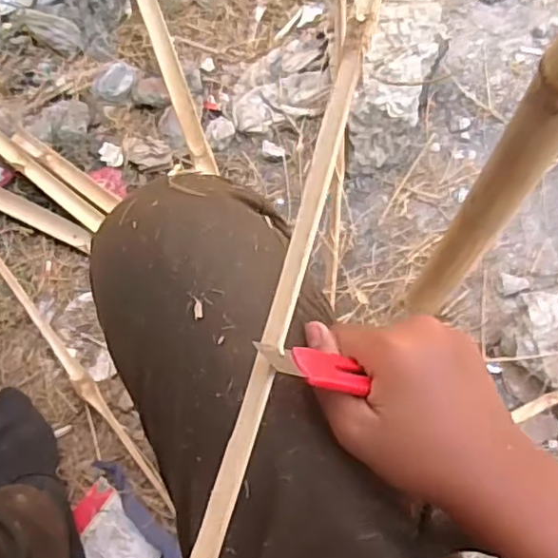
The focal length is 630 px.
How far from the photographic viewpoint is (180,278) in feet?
1.145

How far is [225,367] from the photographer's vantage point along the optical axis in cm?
34.2

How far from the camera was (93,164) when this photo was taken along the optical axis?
91.6 centimetres

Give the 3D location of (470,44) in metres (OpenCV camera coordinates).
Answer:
(0.305, -0.380, 1.036)

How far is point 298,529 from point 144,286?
157mm

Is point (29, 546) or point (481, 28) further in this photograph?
point (481, 28)

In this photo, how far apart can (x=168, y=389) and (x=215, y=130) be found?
0.665 meters

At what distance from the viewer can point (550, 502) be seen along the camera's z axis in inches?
12.20

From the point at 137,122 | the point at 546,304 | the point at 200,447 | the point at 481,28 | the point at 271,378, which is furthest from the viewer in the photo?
the point at 481,28

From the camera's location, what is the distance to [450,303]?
2.783 feet

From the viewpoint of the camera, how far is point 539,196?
3.026ft

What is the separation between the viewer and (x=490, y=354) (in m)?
0.834

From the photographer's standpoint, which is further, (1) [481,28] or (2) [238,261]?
(1) [481,28]

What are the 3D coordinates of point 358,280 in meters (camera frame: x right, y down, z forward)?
(0.105, 0.002, 0.858)

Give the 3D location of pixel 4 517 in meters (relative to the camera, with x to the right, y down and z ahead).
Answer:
(-0.255, 0.221, 0.567)

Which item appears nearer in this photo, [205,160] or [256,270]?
[256,270]

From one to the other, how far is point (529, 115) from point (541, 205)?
49.9 centimetres

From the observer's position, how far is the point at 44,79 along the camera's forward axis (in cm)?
96.6

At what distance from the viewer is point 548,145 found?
470mm

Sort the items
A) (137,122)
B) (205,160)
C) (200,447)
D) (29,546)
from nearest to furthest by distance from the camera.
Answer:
(200,447) → (29,546) → (205,160) → (137,122)

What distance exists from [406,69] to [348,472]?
2.205 ft

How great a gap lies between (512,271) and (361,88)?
1.049 feet

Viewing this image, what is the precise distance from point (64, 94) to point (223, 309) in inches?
29.23
